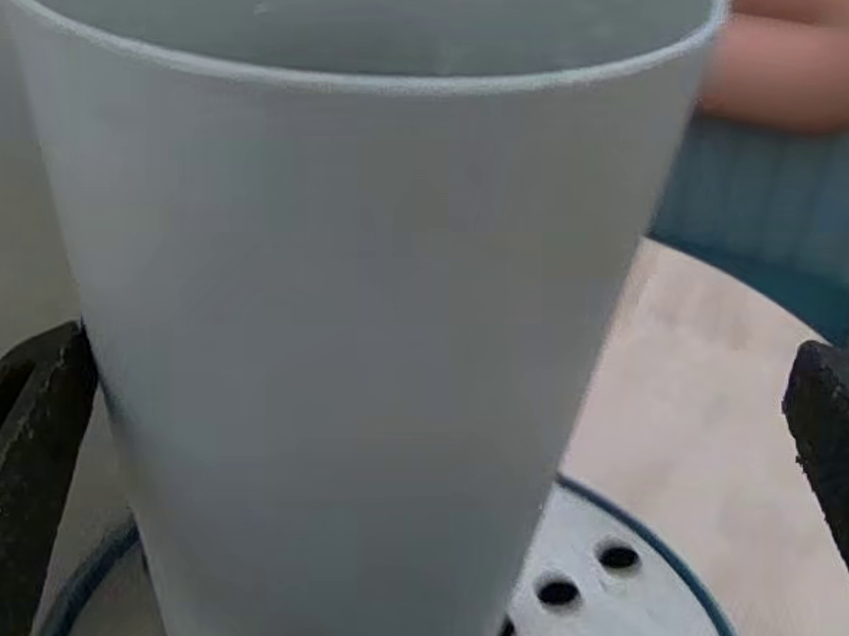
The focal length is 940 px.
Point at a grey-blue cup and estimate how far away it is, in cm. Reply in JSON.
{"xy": [361, 297], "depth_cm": 9.5}
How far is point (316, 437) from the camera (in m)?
0.11
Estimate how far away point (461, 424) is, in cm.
11.4
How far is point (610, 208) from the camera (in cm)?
9.9
